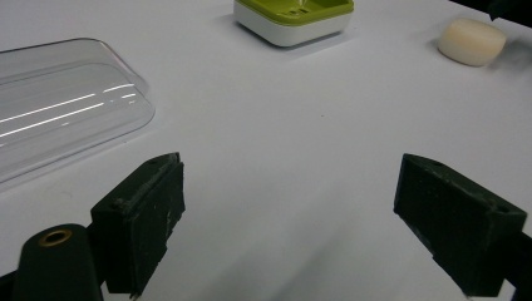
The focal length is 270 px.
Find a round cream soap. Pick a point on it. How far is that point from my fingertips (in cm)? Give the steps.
Where the fingertips would meet: pixel (289, 168), depth: about 11.4 cm
Round cream soap: pixel (472, 40), depth: about 32.3 cm
Forward = object depth - fingertip depth = 32.3 - 11.4 = 20.9 cm
Right of the fingertips: about 23.7 cm
Down from the fingertips: about -13.9 cm
Total distance = sqrt(forward^2 + right^2 + down^2) = sqrt(20.9^2 + 23.7^2 + (-13.9)^2) = 34.5 cm
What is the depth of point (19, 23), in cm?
26.0
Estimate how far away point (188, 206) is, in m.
0.156
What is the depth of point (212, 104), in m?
0.219
